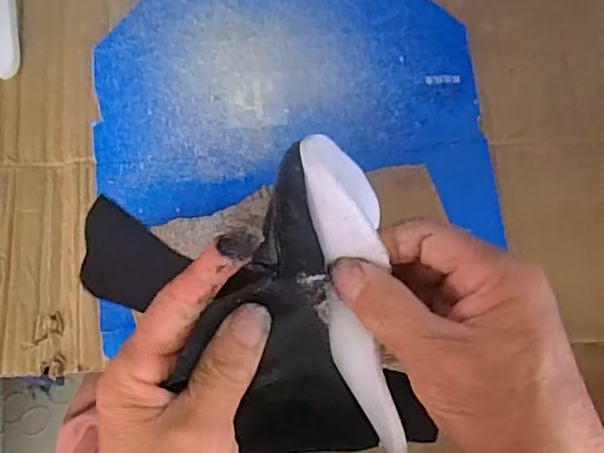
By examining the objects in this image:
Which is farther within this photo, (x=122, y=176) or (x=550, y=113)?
(x=550, y=113)

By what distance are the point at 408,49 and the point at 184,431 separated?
14.83 inches

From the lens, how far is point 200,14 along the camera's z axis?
1.608ft

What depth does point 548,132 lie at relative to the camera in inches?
20.02

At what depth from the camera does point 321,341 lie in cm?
27.1

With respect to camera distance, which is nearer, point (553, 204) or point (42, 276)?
point (42, 276)

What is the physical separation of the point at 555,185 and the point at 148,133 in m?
0.32

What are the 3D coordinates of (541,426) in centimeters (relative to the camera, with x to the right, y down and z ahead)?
(8.8, 7.5, 22.8)

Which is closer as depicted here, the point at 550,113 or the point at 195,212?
the point at 195,212

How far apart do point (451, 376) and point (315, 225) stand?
0.08m

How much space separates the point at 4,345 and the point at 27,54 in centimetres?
23.3

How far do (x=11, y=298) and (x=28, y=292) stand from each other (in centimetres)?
1.3

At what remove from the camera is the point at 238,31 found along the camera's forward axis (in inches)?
19.32

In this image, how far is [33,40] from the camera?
1.556 ft

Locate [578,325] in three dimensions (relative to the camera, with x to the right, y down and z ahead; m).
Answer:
(0.197, 0.073, 0.454)

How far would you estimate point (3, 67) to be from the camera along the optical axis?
1.503 ft

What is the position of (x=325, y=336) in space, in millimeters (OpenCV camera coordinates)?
(10, 50, 270)

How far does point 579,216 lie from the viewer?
49.1cm

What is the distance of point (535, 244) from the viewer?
0.48 m

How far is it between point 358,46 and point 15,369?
0.36 meters

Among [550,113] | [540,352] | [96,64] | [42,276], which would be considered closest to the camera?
[540,352]

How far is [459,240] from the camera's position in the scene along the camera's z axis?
0.26 m

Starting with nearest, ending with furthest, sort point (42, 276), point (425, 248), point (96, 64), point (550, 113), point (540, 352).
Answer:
point (540, 352) → point (425, 248) → point (42, 276) → point (96, 64) → point (550, 113)
